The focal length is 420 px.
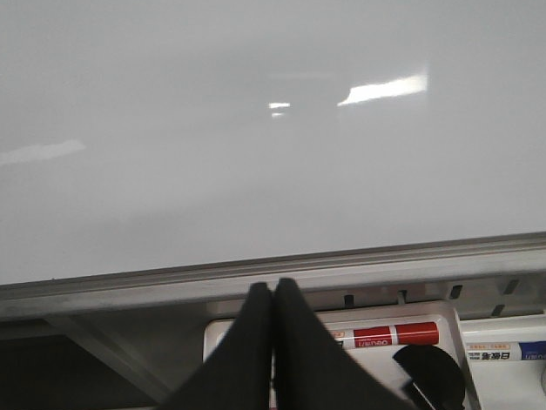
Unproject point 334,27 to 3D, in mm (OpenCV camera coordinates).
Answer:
(27, -77, 184)

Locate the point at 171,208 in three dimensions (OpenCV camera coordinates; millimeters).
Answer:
(-52, 2, 217)

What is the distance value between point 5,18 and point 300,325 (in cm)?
20.1

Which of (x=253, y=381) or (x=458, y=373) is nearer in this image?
(x=253, y=381)

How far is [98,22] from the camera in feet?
0.633

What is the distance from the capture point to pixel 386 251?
213mm

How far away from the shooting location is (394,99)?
0.627 feet

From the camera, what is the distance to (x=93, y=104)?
204mm

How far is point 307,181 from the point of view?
0.677ft

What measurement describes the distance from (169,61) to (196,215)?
7.5 cm

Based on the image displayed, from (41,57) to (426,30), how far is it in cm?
17.4

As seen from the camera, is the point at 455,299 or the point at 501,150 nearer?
the point at 501,150

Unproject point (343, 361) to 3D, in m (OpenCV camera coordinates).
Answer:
(0.012, 0.028, 0.076)

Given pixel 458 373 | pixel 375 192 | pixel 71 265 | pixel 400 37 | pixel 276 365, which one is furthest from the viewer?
pixel 458 373

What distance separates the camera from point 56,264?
0.758 feet

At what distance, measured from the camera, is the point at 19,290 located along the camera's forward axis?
235 millimetres

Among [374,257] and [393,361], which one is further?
[393,361]

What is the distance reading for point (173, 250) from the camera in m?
0.224

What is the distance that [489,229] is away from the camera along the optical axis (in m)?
0.205

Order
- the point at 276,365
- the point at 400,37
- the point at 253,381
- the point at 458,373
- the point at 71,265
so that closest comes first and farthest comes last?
1. the point at 253,381
2. the point at 276,365
3. the point at 400,37
4. the point at 71,265
5. the point at 458,373

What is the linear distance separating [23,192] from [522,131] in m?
0.242

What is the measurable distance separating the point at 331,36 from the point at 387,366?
257mm

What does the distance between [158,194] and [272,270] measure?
69 millimetres
